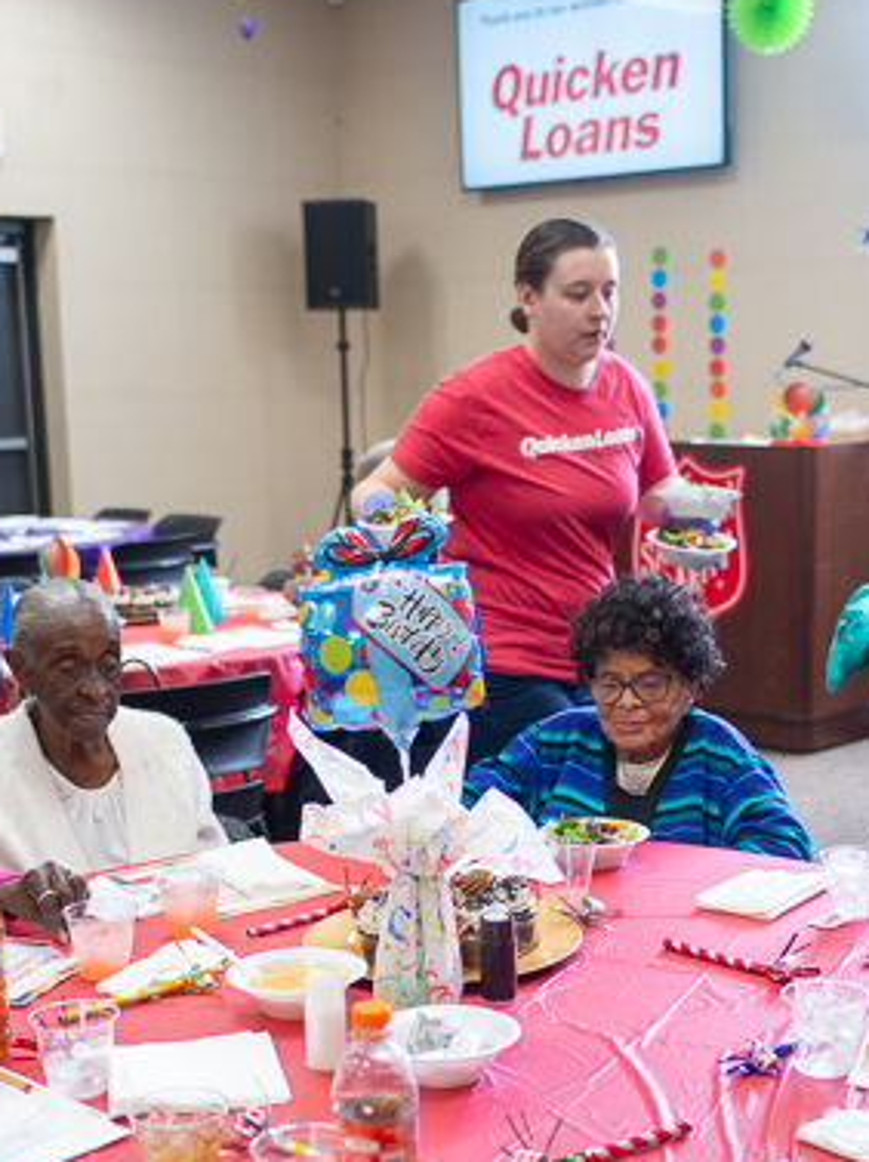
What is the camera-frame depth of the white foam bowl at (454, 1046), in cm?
195.0
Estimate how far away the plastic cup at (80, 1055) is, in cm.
192.5
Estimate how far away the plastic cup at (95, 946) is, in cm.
229.5
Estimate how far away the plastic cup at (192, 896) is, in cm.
243.7
